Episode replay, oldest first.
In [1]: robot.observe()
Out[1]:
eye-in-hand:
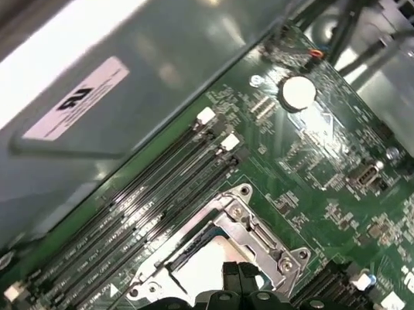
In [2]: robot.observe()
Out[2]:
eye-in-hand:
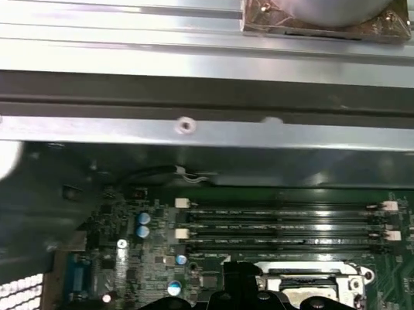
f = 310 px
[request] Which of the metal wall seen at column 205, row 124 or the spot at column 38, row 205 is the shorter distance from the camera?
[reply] metal wall seen at column 205, row 124
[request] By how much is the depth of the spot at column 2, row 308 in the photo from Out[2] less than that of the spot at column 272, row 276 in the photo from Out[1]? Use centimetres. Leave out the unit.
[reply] 4.5
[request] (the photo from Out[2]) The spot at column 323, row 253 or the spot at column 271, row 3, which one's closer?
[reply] spot at column 323, row 253
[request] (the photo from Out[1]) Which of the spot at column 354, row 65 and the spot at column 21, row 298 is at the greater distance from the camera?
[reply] spot at column 354, row 65
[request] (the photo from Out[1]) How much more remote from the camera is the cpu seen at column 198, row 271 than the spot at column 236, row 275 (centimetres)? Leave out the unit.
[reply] 4.9
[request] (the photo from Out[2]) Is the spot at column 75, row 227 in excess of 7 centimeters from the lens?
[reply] Yep
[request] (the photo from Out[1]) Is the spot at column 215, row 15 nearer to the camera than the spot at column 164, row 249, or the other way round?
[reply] spot at column 215, row 15
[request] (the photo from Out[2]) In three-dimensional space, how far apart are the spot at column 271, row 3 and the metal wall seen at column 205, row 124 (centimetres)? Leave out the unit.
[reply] 24.5
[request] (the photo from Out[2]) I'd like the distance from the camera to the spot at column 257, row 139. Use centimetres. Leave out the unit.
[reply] 8.1
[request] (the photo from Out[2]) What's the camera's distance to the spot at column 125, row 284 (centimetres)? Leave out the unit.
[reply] 21.0
